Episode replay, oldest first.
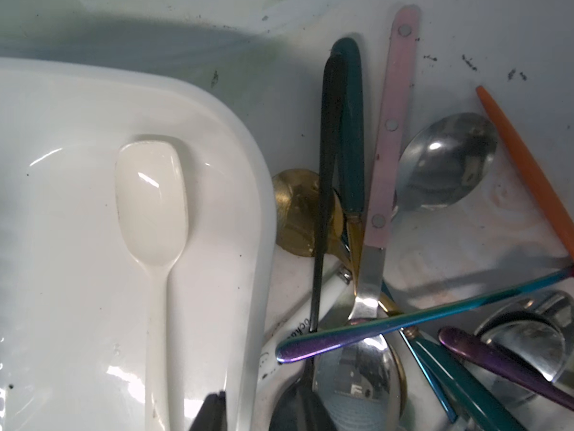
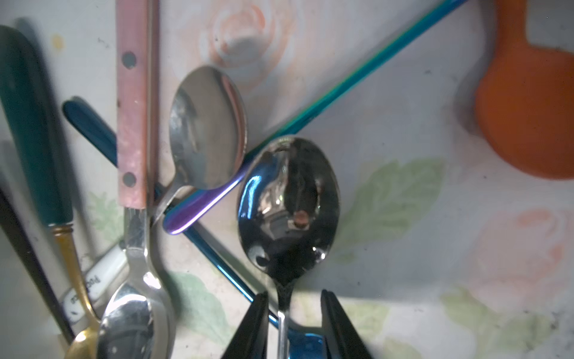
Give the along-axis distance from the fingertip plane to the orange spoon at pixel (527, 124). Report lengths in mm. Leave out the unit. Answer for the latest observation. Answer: 17
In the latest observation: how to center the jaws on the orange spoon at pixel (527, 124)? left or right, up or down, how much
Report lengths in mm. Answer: 91 to the right; 73 up
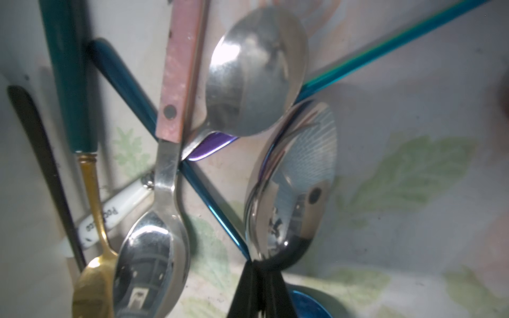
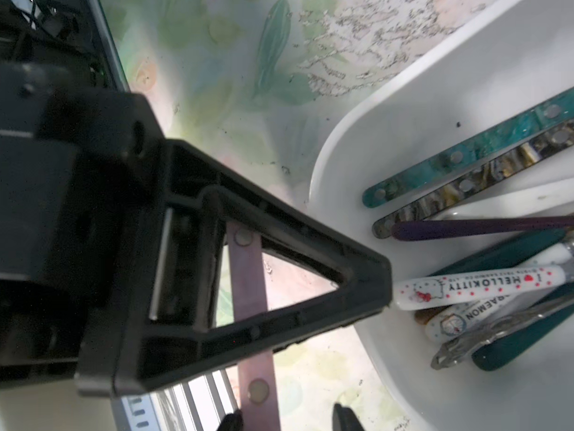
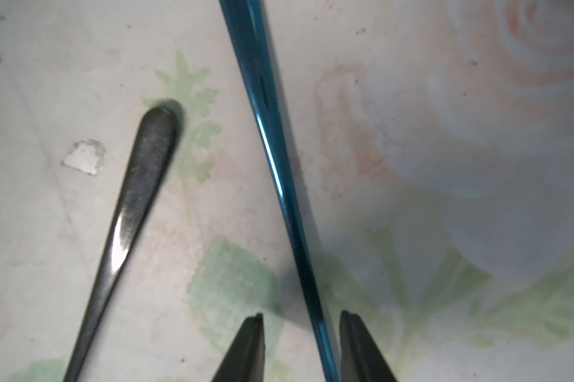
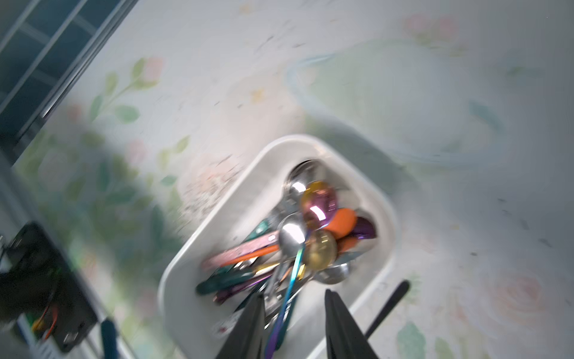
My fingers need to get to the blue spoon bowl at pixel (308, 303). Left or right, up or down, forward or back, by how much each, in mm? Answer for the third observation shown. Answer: 28 to the right; 19 down; 7 back
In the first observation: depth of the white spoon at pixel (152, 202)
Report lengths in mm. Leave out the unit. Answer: 175
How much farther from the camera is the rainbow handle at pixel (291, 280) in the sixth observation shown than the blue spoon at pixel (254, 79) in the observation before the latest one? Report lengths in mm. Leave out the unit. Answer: 140
